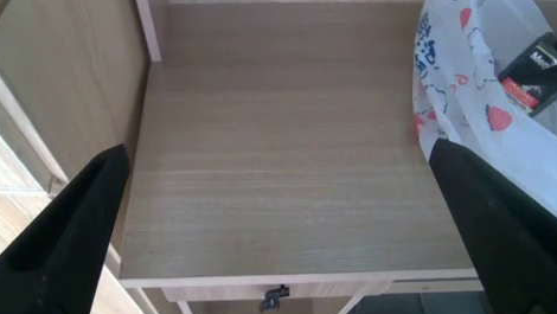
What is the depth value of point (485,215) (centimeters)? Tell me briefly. Seen from the camera, point (485,215) lies at a depth of 10 centimeters.
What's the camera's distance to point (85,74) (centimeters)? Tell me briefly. Point (85,74) sits 35 centimeters from the camera.
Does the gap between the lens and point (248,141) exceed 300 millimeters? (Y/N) Y
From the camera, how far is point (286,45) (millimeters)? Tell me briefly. From the lens, point (286,45) is about 597 millimeters away.
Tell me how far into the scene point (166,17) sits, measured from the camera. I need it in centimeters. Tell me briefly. The depth of point (166,17) is 60 centimeters.
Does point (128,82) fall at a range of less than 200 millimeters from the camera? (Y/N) N
